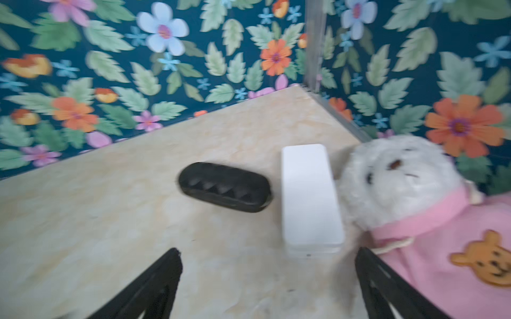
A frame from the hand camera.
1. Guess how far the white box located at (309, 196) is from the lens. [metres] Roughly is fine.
0.23 m
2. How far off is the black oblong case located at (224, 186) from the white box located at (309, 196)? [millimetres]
125 mm
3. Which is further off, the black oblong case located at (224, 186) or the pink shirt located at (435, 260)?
the black oblong case
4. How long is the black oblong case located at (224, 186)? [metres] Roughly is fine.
0.16 m
